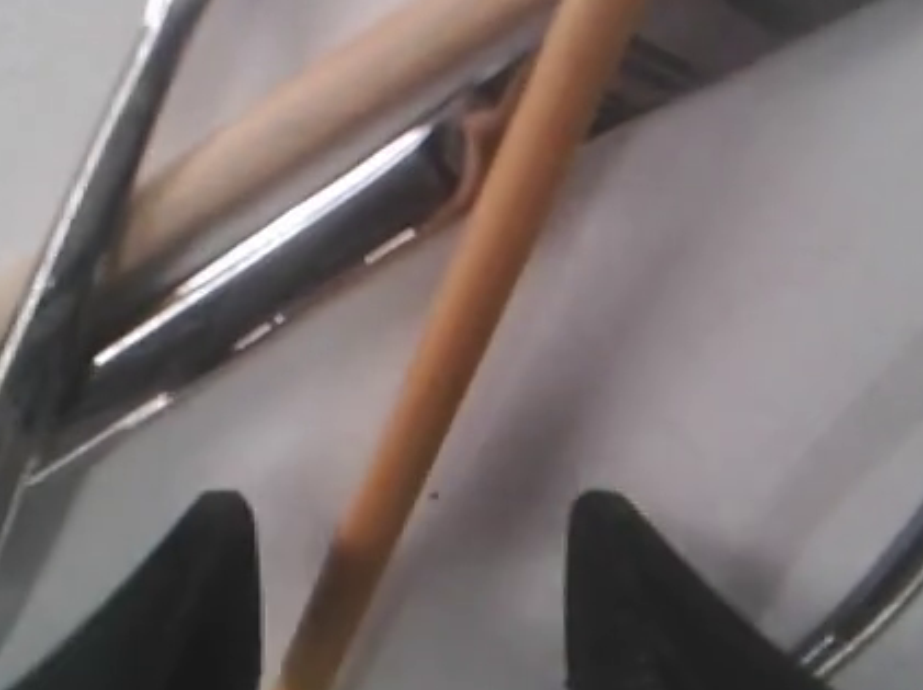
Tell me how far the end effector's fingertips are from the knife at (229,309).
About 4.5 cm.

